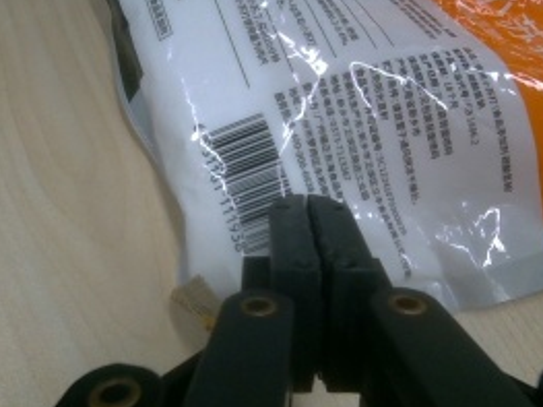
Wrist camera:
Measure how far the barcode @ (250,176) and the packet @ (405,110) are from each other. 4.8 cm
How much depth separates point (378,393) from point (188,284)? 5.6 cm
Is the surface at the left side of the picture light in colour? Yes, it is light.
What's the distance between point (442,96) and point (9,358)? 14.0 cm
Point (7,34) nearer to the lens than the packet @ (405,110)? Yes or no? no
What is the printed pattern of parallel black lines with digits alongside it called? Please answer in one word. Barcode
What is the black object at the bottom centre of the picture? It is a black gripper with its two fingers close together.
